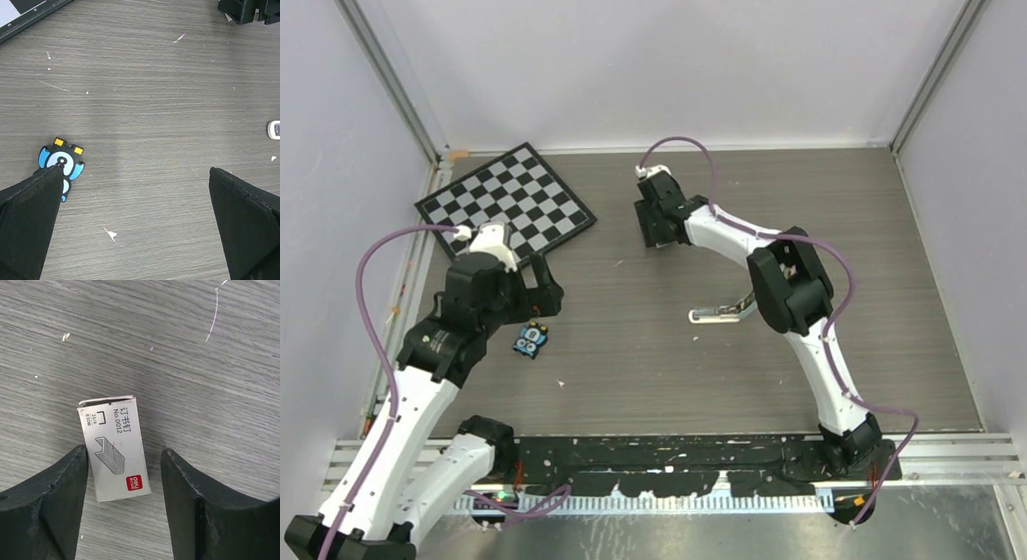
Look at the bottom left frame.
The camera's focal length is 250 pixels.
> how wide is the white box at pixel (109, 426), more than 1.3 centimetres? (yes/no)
yes
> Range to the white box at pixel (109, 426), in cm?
13.2 centimetres or so.
